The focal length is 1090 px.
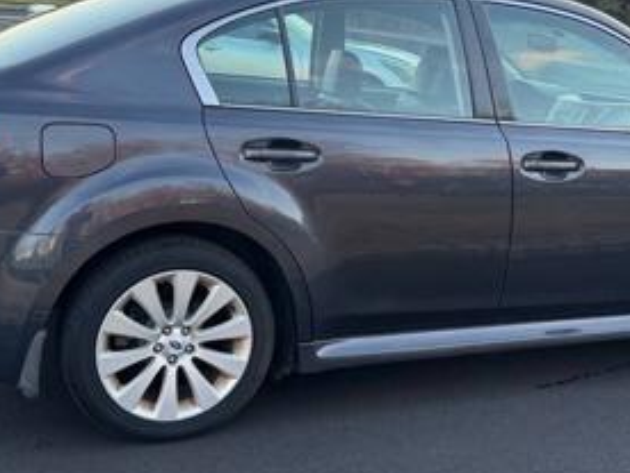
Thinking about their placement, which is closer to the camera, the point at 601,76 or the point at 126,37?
the point at 126,37

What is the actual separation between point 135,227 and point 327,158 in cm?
73

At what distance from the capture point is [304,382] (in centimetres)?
467

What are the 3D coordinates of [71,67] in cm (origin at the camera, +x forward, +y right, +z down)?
(377, -82, -58)

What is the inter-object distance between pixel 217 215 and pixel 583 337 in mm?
1699

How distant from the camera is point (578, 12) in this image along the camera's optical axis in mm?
4571

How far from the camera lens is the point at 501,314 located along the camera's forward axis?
4.38 meters

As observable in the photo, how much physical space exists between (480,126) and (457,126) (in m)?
0.10

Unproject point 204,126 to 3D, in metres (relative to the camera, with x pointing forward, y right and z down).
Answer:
(3.82, -0.38, -0.38)

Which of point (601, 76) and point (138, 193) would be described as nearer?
point (138, 193)

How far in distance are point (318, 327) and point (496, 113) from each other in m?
1.10

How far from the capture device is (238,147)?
3.85 m

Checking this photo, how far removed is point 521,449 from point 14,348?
1.86 meters

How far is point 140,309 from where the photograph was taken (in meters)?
3.86

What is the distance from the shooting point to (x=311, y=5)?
4.11 meters

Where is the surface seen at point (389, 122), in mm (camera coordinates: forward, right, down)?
(4080, 280, -428)

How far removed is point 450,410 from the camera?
441cm

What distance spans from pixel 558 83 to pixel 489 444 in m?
1.53

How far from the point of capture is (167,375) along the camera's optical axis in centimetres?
394

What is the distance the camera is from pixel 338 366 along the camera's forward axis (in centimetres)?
418
